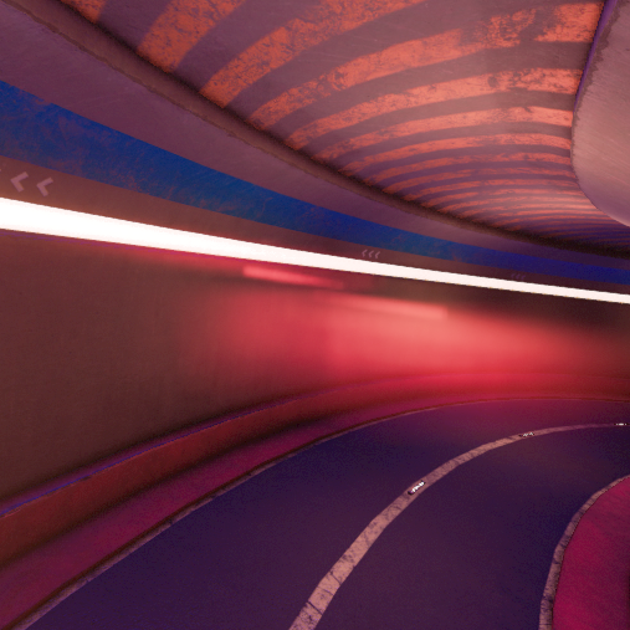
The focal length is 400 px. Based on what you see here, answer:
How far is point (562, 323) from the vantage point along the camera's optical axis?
1257 inches

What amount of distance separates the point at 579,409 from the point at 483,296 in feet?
33.3

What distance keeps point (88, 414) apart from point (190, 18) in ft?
34.0

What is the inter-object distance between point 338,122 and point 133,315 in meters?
8.47

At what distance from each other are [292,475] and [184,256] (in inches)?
351

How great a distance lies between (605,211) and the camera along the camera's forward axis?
1369 cm

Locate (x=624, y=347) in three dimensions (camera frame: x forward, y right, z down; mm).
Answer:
(32970, 26289, 2665)

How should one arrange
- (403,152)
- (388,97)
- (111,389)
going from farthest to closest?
1. (403,152)
2. (111,389)
3. (388,97)

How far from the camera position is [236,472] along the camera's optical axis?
14.8 meters

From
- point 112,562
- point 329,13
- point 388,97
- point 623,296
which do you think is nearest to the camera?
point 329,13

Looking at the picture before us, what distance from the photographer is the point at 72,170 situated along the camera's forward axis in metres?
9.45

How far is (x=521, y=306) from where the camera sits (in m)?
30.6

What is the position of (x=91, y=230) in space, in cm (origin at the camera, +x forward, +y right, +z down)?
(1119, -621, -239)

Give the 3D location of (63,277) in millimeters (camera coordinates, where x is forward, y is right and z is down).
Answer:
(10459, -6443, -998)

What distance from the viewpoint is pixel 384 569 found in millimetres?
10987

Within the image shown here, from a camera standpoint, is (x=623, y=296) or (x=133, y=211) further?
(x=623, y=296)

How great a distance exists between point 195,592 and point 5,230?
9.42 meters

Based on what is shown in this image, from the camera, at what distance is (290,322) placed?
19078 mm

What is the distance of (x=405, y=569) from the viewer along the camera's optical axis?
1105 cm

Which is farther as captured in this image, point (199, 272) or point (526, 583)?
point (199, 272)

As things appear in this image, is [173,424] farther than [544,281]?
No

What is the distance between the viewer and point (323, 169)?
46.9 feet

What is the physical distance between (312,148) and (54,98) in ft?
24.1
